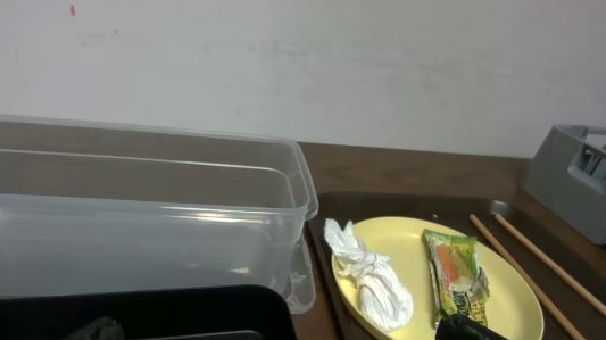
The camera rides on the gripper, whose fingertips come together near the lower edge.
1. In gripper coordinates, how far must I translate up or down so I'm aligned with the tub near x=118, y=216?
The gripper should go 4.1 cm down.
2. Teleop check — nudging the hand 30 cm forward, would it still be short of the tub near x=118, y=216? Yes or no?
no
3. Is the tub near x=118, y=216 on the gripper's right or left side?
For the tub near x=118, y=216, it's left.
